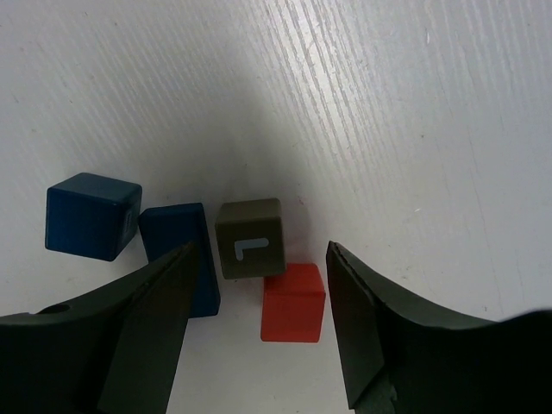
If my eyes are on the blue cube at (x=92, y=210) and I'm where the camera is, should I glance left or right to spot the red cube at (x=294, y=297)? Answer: right
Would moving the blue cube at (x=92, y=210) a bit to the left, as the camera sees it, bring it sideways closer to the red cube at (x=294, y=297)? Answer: no
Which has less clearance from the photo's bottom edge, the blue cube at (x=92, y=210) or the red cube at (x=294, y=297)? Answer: the red cube
